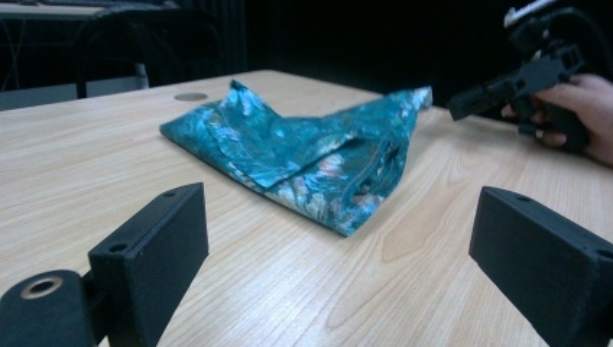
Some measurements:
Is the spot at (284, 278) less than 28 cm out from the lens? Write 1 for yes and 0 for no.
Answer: 1
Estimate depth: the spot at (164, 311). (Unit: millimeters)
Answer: about 72 mm
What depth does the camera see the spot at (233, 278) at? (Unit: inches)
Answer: about 6.7 in
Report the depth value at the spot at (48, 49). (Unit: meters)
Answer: about 1.389 m
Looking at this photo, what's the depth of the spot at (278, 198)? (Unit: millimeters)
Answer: about 228 mm
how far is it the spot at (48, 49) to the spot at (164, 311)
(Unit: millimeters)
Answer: about 1825 mm
